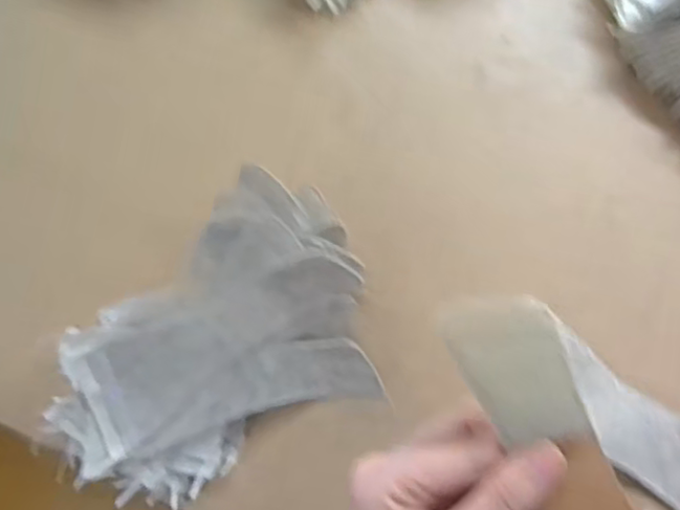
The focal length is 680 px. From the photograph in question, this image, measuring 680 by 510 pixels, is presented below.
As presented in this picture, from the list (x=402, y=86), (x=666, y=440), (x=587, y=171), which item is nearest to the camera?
(x=666, y=440)

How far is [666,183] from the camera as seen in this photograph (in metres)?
0.420

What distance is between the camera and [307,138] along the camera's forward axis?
48.5cm

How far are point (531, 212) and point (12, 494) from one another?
1.100 m

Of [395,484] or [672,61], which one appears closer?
[395,484]

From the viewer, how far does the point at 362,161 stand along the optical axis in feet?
1.553

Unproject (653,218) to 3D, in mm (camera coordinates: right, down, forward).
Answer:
(205, -23, 419)

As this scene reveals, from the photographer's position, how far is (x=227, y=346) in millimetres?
408

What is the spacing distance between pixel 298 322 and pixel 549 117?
21.5 cm

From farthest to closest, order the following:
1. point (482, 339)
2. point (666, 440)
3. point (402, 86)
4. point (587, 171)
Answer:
point (402, 86)
point (587, 171)
point (666, 440)
point (482, 339)

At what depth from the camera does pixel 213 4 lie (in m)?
0.535

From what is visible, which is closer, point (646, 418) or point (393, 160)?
point (646, 418)

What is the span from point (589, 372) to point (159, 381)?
246 millimetres

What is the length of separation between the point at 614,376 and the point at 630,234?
95 millimetres

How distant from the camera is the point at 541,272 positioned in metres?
0.429

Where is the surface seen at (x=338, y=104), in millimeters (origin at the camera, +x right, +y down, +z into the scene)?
(0, -107, 488)

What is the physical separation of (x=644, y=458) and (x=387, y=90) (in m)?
0.294

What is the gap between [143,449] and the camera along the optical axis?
42.3cm

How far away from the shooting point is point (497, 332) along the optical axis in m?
0.245

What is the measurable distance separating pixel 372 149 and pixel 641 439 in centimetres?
25.6

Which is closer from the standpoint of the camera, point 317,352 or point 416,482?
point 416,482

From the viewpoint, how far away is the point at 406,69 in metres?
0.480

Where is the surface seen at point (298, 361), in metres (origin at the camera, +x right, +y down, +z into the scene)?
(-0.022, 0.063, 0.423)
